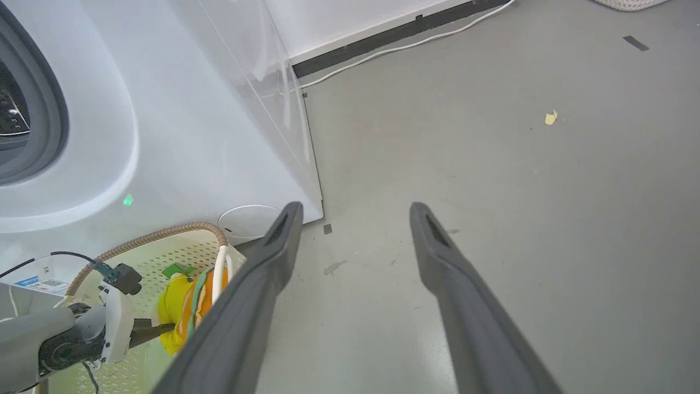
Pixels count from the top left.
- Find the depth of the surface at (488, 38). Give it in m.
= 0.711
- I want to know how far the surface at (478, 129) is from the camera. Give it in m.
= 0.571
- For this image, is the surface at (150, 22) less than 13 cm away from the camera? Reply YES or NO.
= NO.
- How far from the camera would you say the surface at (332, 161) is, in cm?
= 62.9
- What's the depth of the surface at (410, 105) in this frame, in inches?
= 25.8
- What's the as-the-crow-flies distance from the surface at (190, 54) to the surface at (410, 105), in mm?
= 523
